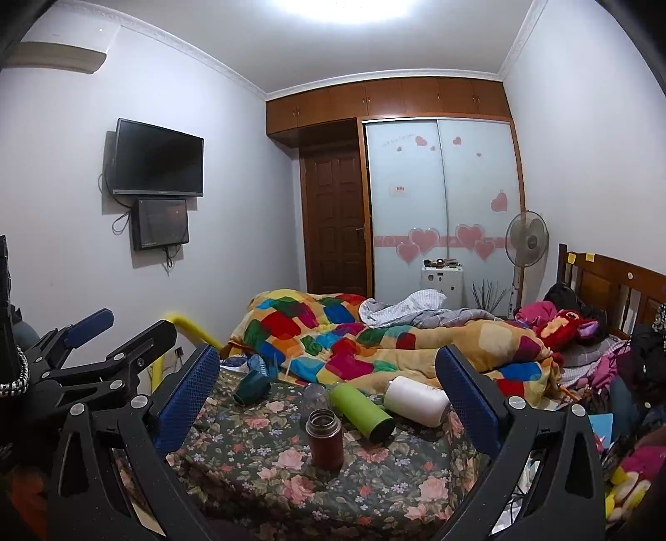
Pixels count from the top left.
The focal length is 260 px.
Of the two, pixel [334, 319] and pixel [281, 251], the farther is pixel [281, 251].
Pixel [352, 261] sits 3.13m from the camera.
A straight line from pixel [281, 251] to pixel [517, 435] would be 2.95m long.
The front-to-back separation from pixel [517, 435] back to pixel [475, 157] is 1.85m.
The distance of pixel [334, 319] from pixel [352, 261] is about 1.89m.
Looking through the camera, pixel [147, 192] is about 1.17m away.
Pixel [492, 95] sits 1.66m from the camera.
